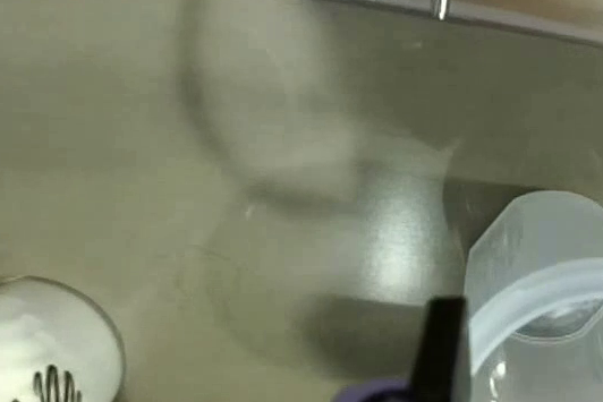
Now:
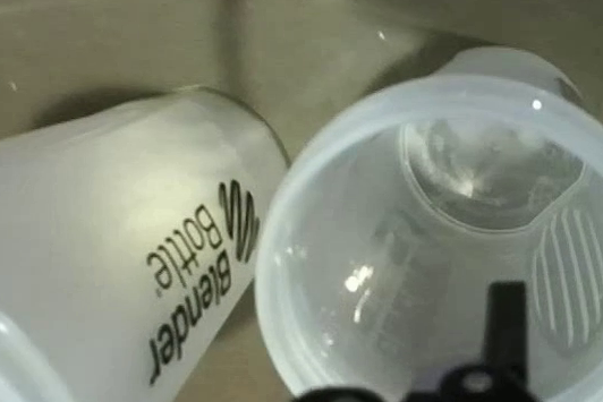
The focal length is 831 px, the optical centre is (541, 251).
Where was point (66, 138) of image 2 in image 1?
out of view
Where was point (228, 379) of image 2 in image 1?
out of view
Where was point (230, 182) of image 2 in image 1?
[46, 368]
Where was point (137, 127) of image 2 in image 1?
out of view
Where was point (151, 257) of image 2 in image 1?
out of view
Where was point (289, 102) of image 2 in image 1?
[107, 277]
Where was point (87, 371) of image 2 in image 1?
out of view
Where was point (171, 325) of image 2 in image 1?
out of view
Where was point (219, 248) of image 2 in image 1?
out of view
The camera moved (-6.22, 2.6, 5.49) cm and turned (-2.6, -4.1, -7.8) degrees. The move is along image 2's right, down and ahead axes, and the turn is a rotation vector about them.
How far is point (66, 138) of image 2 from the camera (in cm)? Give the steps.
In image 1: out of view, so can't triangulate
Depth: about 21.2 cm
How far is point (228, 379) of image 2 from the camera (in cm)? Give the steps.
In image 1: out of view, so can't triangulate
Depth: about 33.7 cm
